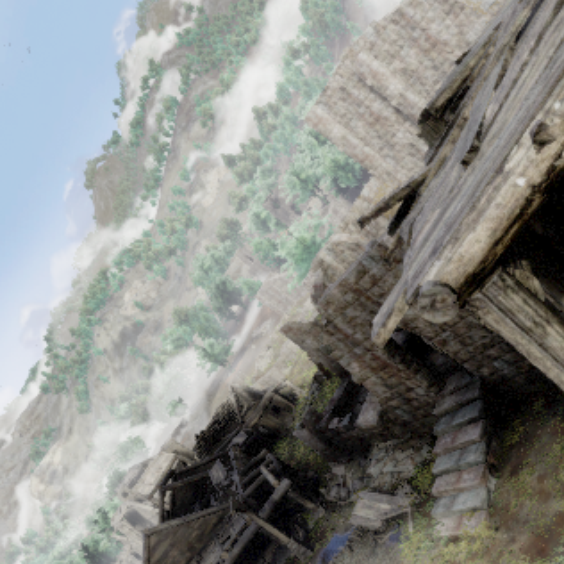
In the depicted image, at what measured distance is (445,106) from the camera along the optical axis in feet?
27.6

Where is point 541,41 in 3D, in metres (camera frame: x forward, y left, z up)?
(4.87, -1.98, 1.79)

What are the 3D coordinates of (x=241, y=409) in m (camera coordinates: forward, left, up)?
(62.19, 4.51, -14.44)

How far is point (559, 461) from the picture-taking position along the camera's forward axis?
54.9 feet

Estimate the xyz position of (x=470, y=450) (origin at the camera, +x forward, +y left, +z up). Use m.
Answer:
(19.44, -6.47, -5.89)

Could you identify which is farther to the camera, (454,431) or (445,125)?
(454,431)

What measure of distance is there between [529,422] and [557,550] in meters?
4.81

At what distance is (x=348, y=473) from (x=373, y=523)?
17.2 ft

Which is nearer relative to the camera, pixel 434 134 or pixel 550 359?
pixel 550 359

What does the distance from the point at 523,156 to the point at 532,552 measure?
15.2 m

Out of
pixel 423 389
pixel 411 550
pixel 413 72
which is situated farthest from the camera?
pixel 413 72

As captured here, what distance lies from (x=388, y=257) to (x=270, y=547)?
27595 mm

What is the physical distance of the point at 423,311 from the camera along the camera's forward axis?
4.62 meters

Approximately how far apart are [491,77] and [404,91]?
106ft

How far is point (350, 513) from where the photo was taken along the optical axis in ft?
84.0

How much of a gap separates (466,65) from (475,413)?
47.5 ft

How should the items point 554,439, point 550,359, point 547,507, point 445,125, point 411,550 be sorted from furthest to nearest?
point 411,550, point 554,439, point 547,507, point 445,125, point 550,359

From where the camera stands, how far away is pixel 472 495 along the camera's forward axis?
1848 centimetres

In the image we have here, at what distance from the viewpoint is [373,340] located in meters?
5.63

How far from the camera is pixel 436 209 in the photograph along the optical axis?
5765 millimetres

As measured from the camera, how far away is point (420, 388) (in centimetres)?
2243

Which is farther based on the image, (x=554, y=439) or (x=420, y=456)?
(x=420, y=456)

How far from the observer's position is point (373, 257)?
62.9 feet
